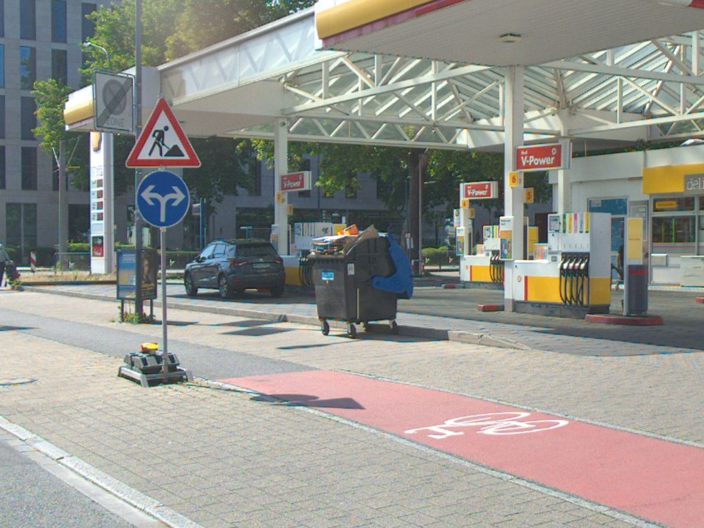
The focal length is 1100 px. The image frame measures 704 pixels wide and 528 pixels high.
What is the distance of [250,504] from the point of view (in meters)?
6.92

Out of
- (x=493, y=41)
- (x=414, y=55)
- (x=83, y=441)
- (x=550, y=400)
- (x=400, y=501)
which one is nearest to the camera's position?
(x=400, y=501)

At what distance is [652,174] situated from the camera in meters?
35.2

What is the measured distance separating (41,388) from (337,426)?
14.8ft

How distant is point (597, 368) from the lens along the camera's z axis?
39.6 feet

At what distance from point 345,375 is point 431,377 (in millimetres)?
1000

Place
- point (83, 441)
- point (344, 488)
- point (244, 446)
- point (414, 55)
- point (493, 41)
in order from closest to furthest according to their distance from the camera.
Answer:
point (344, 488) → point (244, 446) → point (83, 441) → point (493, 41) → point (414, 55)

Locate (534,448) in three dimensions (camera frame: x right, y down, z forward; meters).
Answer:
(1.32, 1.28, 7.88)

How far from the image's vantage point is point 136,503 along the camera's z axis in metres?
6.97

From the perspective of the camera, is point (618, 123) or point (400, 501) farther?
point (618, 123)

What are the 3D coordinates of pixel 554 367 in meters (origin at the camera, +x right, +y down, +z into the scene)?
(2.30, 1.12, 12.34)

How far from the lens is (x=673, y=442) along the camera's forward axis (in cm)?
803

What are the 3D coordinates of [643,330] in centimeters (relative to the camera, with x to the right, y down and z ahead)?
(484, 106, 1803)

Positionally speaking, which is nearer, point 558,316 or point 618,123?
point 558,316

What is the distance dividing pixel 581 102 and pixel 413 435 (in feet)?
100

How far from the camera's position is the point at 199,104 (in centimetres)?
3096

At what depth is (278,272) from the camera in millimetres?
29833

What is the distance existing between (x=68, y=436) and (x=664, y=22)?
42.4ft

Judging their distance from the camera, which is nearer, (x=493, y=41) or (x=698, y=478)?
(x=698, y=478)

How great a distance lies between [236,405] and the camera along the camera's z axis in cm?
1057

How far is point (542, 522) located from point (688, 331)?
496 inches

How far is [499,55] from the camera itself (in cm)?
2163

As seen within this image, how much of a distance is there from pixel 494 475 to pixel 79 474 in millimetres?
3011
